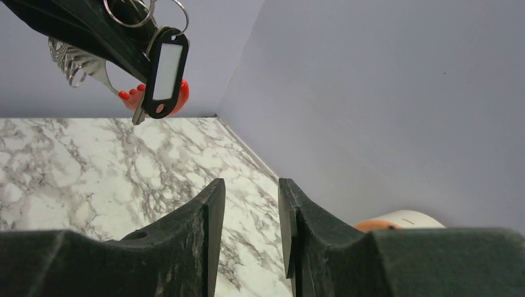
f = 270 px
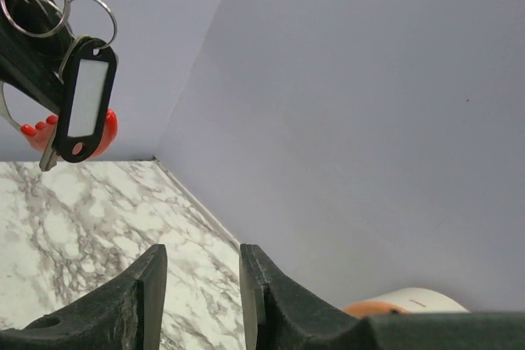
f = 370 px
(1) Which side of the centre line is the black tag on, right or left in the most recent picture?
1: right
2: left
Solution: 2
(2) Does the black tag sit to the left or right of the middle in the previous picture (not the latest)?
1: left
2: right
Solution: 1
